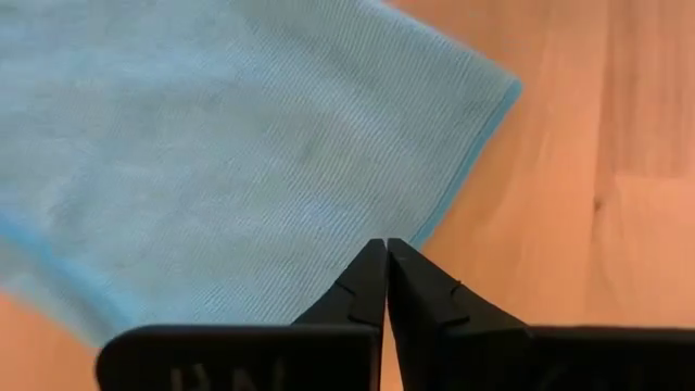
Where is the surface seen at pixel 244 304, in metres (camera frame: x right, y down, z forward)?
(-0.046, 0.046, 0.154)

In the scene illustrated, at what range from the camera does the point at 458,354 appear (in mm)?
50

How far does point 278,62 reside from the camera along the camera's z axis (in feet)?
0.520

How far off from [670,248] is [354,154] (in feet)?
0.426

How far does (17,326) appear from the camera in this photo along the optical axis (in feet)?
0.543

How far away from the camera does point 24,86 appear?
0.568ft

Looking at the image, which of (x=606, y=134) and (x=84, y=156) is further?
(x=84, y=156)

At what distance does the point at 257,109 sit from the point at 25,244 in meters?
0.131

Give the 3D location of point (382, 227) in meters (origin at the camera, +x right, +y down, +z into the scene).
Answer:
(0.014, 0.012, 0.149)

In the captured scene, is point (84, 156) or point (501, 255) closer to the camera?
point (501, 255)

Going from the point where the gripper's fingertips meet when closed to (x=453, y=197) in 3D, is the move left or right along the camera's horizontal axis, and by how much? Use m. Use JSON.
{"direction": "right", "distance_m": 0.033}

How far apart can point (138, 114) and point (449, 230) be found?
0.499 feet

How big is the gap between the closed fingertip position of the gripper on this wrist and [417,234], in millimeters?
42

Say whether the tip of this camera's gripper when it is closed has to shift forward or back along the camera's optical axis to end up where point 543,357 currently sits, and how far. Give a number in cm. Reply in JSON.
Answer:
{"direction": "back", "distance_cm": 7.4}

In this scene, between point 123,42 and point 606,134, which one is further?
point 123,42

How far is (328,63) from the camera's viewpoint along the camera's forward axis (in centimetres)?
15.6

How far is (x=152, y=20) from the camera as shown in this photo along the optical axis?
16.7 cm

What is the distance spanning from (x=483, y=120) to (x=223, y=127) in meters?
0.114

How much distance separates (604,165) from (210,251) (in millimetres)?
170

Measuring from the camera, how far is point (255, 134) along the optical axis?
0.517ft

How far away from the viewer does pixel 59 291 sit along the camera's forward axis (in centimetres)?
16.4

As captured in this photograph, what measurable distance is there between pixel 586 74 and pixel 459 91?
0.169ft

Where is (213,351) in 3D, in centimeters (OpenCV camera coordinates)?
(-1.4, 1.5, 3.5)

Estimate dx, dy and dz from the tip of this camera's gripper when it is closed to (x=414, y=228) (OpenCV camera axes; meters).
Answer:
(0.017, -0.007, 0.038)

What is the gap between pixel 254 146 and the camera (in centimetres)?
15.7
